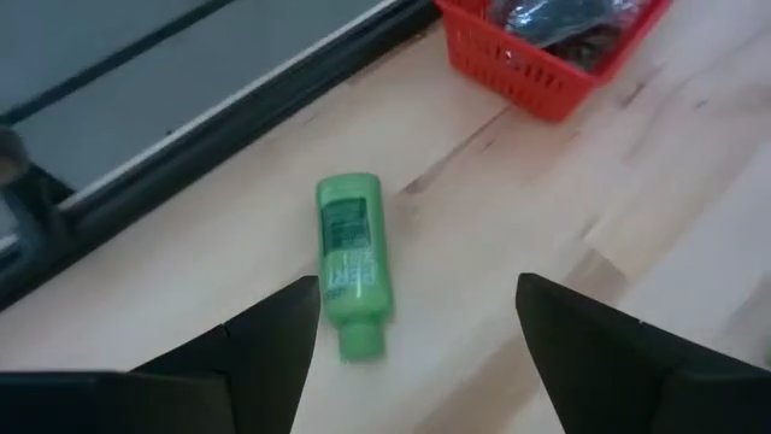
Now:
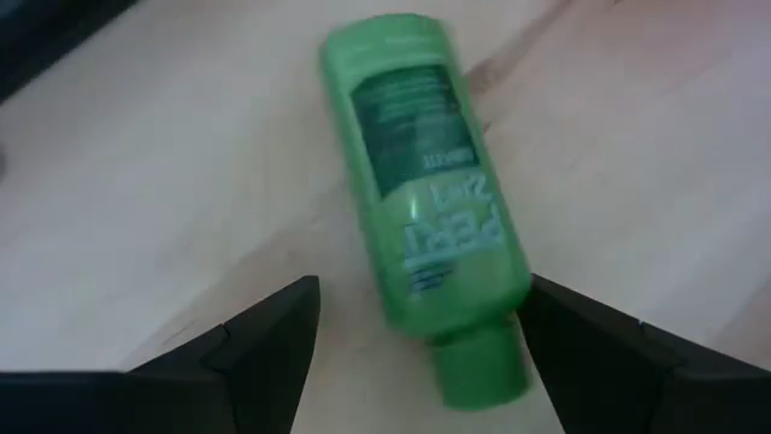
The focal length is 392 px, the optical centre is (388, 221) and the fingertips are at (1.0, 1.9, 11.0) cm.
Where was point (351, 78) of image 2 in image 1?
[323, 202]
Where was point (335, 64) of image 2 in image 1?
[321, 195]
